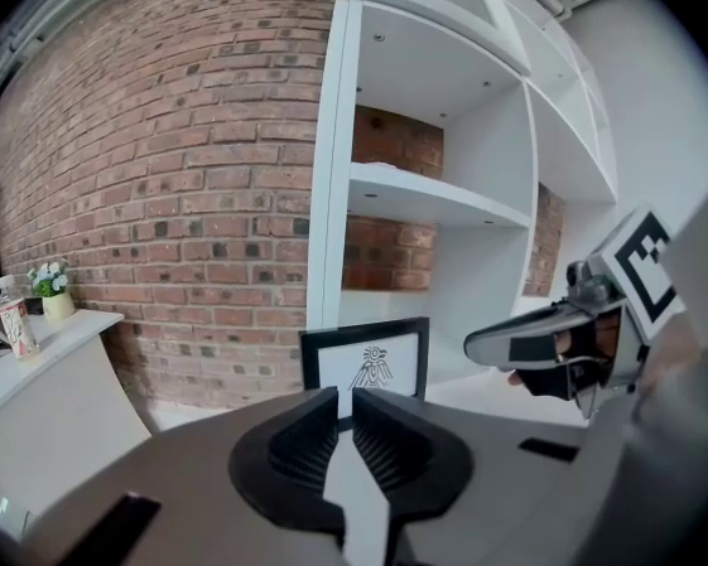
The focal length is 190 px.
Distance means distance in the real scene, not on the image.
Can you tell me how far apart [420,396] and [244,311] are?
1.486ft

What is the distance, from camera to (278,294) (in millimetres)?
467

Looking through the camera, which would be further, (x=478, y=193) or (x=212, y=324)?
(x=212, y=324)

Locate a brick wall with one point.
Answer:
(167,175)

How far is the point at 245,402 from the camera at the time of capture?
0.521 m

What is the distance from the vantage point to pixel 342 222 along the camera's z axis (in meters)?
0.159

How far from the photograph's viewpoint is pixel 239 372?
19.33 inches

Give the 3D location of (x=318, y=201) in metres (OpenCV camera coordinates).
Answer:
(-0.029, -0.069, 0.152)

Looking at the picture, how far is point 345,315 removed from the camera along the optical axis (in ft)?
1.417

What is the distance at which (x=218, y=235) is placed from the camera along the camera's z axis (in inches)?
15.66

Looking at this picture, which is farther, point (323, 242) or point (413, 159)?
point (413, 159)

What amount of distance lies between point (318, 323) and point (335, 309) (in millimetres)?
21

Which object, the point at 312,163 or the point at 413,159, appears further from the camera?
the point at 413,159

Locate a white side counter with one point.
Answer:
(29, 377)

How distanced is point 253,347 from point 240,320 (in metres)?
0.088

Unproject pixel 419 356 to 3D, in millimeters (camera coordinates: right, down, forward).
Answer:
(80, 88, 215)

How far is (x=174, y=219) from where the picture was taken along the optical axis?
35.6 cm

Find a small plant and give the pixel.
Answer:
(53, 288)

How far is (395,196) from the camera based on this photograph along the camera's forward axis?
7.75 inches

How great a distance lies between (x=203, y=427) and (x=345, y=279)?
0.457 m
